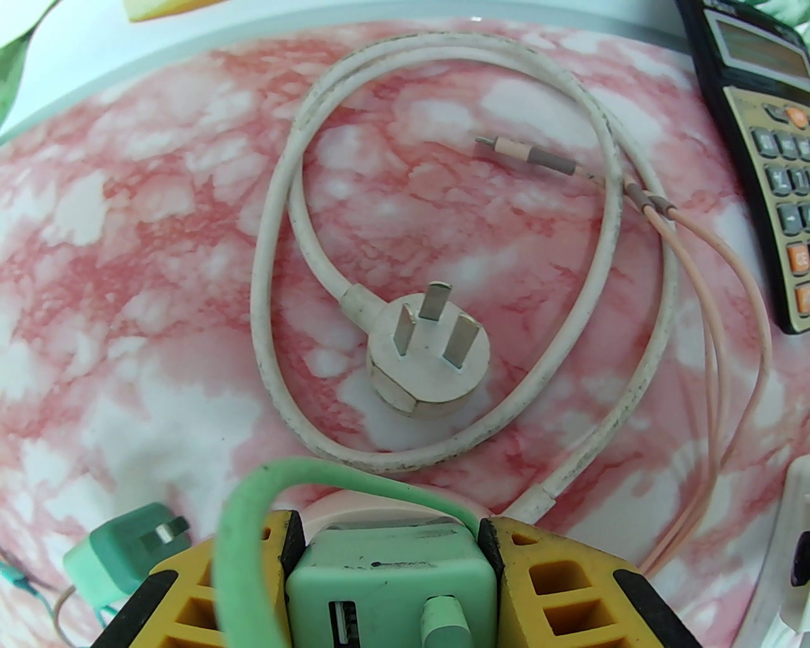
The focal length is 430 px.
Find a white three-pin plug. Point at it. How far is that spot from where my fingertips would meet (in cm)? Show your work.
Where the fingertips would meet: at (370, 522), depth ≈ 9.2 cm
White three-pin plug: at (430, 355), depth ≈ 12.1 cm
Ahead = object depth − fingertip depth = 12.1 − 9.2 = 2.9 cm
Right of the fingertips ≈ 1.6 cm
Down from the fingertips ≈ -3.7 cm
Straight-line distance = √(ahead² + right² + down²) = √(2.9² + 1.6² + (-3.7)²) = 5.0 cm
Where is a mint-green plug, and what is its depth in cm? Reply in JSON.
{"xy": [387, 571], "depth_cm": 6.0}
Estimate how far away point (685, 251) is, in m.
0.128
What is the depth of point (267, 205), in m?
0.155
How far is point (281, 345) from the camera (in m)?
0.149
